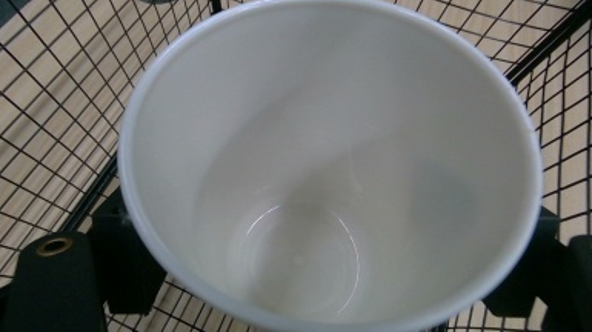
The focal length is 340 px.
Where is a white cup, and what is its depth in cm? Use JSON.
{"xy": [331, 151], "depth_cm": 9.9}
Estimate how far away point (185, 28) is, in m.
0.264
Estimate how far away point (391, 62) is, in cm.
7.3
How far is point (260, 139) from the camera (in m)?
0.095
